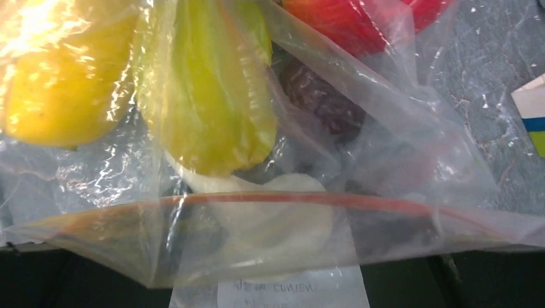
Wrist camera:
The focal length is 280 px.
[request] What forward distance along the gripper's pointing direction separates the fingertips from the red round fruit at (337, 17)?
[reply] 5.3 cm
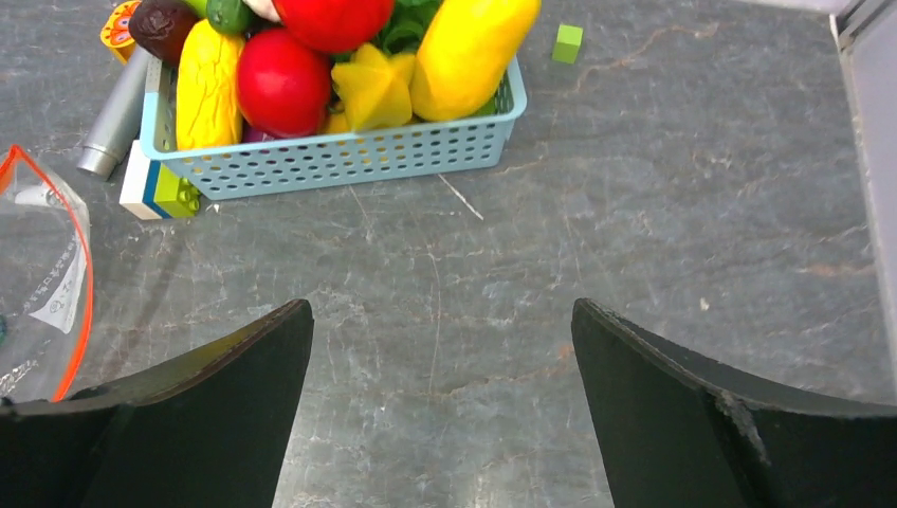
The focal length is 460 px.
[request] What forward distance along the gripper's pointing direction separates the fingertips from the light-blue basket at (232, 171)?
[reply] 20.5 cm
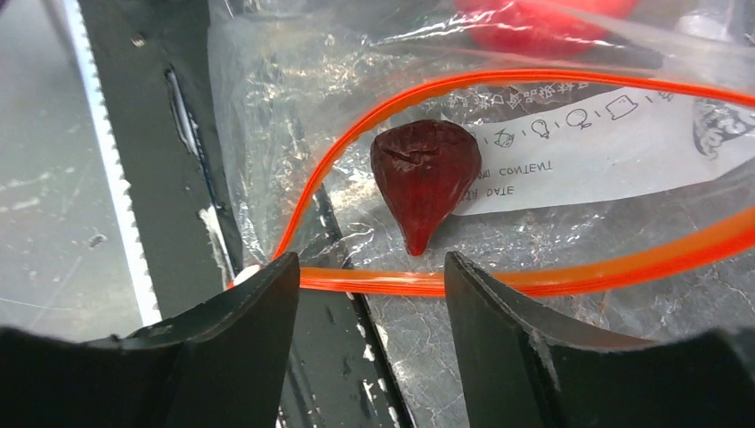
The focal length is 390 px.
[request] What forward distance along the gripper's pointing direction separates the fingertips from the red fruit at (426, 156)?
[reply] 4.4 cm
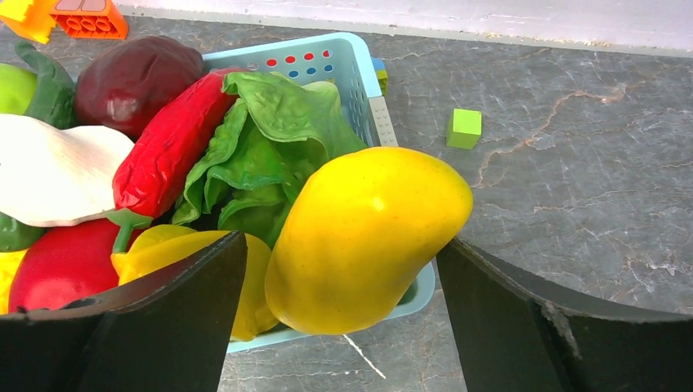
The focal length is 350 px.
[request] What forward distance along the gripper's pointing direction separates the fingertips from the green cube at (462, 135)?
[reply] 15.5 cm
